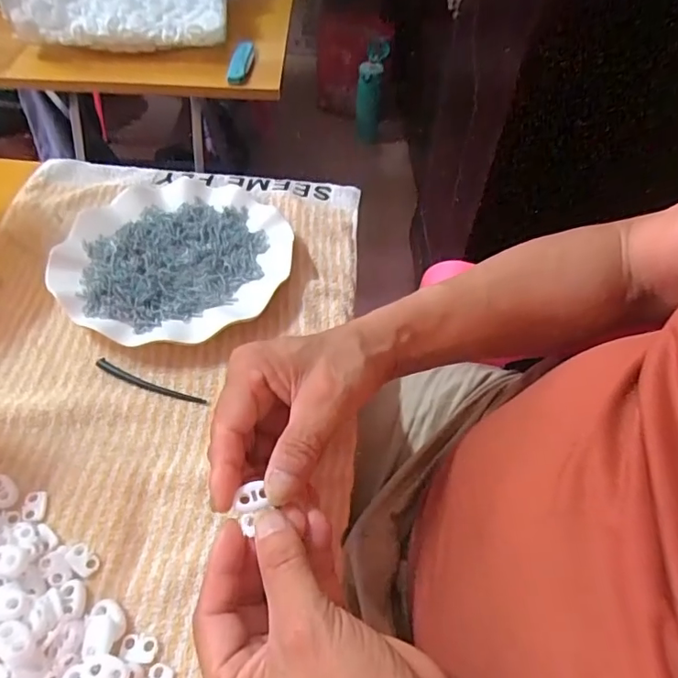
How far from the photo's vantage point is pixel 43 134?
3.718 feet

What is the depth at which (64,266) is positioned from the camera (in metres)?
0.410

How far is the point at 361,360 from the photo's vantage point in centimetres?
29.5

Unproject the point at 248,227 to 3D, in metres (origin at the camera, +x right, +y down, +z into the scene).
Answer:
(-0.079, -0.097, 0.457)

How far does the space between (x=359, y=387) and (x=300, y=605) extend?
11.3 centimetres

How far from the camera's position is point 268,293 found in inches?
16.28

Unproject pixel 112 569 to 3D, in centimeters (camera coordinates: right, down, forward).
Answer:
(-12.9, 13.1, 29.7)

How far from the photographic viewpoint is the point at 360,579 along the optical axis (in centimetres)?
34.1

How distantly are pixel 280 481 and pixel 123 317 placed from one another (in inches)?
7.73

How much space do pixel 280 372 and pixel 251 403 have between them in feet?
0.075

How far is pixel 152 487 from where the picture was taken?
325 millimetres

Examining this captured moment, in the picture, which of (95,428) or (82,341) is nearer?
(95,428)

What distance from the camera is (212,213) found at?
0.466 metres

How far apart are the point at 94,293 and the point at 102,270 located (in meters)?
0.023

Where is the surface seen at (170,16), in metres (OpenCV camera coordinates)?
(-0.218, -0.418, 0.679)

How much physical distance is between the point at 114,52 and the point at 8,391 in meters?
0.517

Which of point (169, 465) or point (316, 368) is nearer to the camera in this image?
point (316, 368)

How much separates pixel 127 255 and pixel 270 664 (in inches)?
12.63

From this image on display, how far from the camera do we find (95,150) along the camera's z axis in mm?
1297

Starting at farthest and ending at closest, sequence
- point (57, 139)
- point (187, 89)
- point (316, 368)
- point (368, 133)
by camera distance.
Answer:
point (368, 133)
point (57, 139)
point (187, 89)
point (316, 368)

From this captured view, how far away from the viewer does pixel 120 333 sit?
375mm

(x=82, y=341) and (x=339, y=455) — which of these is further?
(x=82, y=341)

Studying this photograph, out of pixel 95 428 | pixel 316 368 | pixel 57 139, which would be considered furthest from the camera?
pixel 57 139
